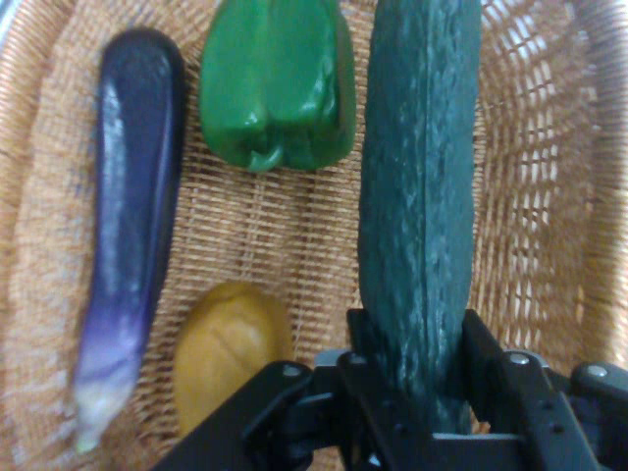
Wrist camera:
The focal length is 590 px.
camera range to the green bell pepper near (278, 92) = 0.25 metres
the purple eggplant near (140, 87) width across = 0.03 metres
est. length of the purple eggplant near (140, 87) = 0.18 metres
